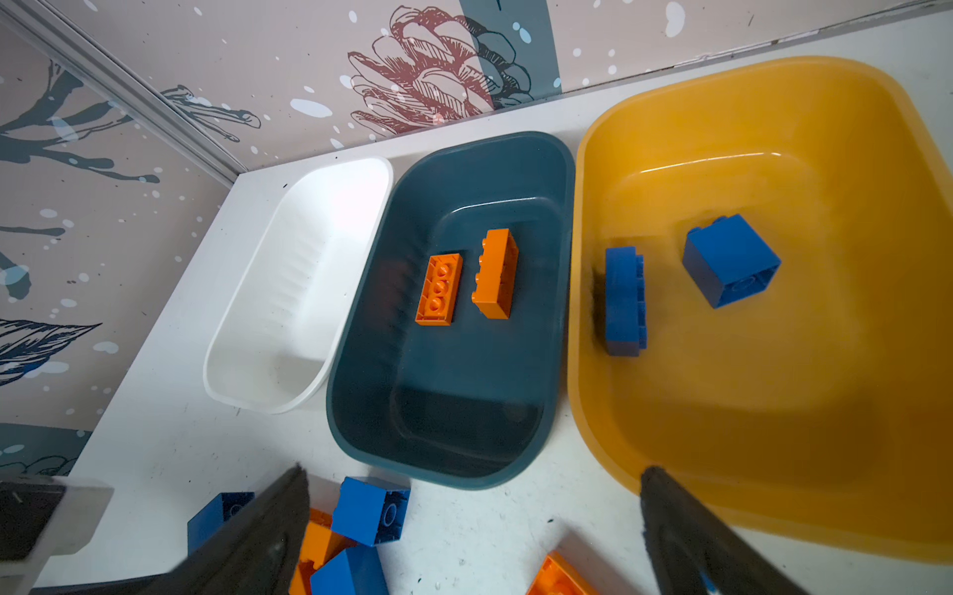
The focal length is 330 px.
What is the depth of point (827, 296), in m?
0.199
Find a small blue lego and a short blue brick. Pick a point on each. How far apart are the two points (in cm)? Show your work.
Small blue lego: at (372, 503), depth ≈ 22.7 cm
Short blue brick: at (352, 575), depth ≈ 21.4 cm
Gap across the image ≈ 3.7 cm
Depth gap = 22.7 - 21.4 = 1.3 cm
Total distance = √(gap across the image² + depth gap²) = √(3.7² + 1.3²) = 3.9 cm
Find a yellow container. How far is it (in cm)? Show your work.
Pixel: (785, 395)
Edge pixels: (760, 64), (760, 529)
Size in the image = 529 - 64 = 465 px
Actual size ≈ 24.5 cm
Depth = focal length × actual size / size in the image = 330 × 24.5 / 465 = 17.4 cm
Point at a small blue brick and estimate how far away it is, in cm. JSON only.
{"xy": [729, 261], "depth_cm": 19.7}
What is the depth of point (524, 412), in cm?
23.9
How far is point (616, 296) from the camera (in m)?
0.217
